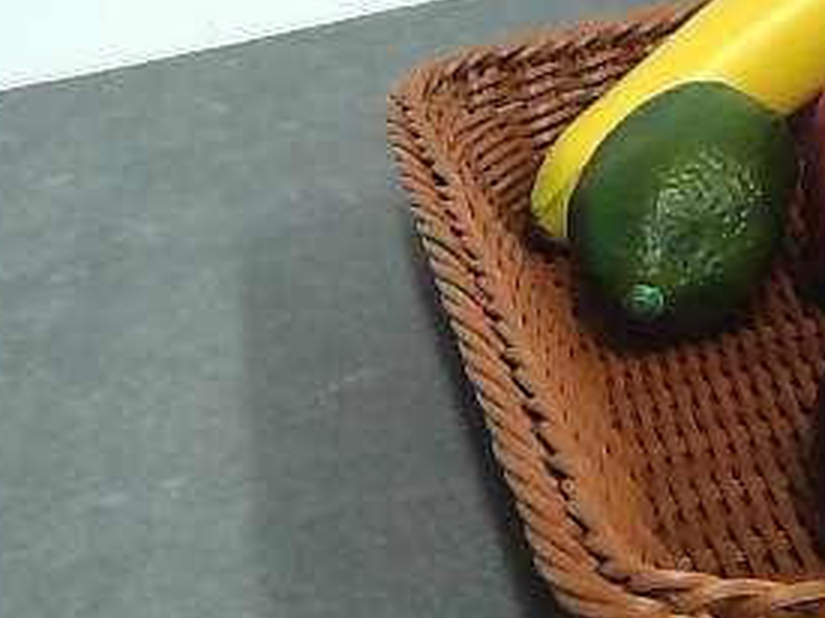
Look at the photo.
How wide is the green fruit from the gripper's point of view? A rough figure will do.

5 centimeters

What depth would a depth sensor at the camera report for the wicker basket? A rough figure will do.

33 centimeters

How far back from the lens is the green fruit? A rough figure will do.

34 centimeters

